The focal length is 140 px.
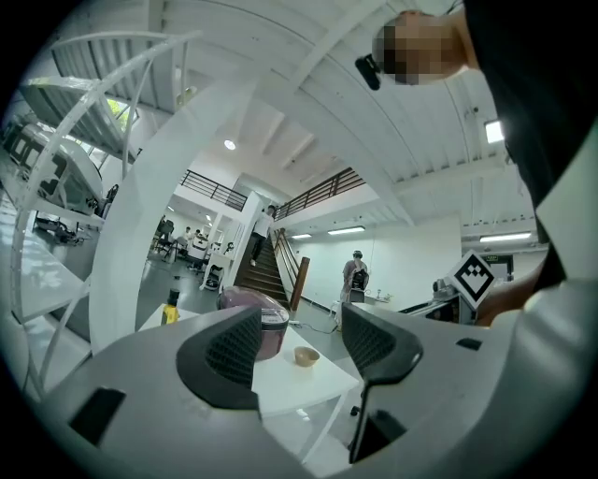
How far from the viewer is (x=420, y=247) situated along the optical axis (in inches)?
93.23

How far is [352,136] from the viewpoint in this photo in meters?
1.476

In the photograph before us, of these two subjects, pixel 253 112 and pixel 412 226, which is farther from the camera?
pixel 253 112

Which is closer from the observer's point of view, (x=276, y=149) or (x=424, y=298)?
(x=424, y=298)

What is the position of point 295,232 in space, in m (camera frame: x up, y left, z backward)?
(0.215, 0.273, -5.867)

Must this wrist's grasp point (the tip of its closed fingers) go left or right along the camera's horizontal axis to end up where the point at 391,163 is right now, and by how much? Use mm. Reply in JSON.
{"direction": "right", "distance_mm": 1259}

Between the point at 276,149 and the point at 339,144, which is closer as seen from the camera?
the point at 339,144

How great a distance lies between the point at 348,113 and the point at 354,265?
2.407 m

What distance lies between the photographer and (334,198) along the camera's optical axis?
320.8cm

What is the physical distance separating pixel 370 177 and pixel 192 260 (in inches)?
227.14

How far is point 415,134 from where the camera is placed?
114.1 cm

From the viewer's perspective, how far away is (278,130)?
5256mm

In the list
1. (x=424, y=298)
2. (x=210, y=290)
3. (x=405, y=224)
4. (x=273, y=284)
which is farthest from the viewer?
(x=273, y=284)

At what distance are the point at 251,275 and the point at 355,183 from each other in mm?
3363

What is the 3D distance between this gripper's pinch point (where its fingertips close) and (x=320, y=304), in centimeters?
438.5

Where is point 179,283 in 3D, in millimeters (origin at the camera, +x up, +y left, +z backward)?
(-857, 2258, -2045)

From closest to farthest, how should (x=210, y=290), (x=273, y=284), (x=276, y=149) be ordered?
(x=210, y=290)
(x=273, y=284)
(x=276, y=149)

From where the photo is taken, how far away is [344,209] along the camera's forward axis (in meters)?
2.886

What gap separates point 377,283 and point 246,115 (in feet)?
24.931

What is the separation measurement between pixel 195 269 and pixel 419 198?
220.20 inches

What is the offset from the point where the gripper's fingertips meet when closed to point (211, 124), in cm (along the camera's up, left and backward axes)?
(84.4, 64.2, -61.5)

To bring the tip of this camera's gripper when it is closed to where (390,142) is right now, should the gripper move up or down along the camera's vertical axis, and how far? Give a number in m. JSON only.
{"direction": "up", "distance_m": 1.241}

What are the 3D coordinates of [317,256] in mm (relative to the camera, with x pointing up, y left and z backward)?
(-687, -535, -4966)

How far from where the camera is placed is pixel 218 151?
5.745 meters

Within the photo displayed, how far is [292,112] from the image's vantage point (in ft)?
3.925

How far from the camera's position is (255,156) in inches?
264.44

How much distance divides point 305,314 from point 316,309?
89.9 cm
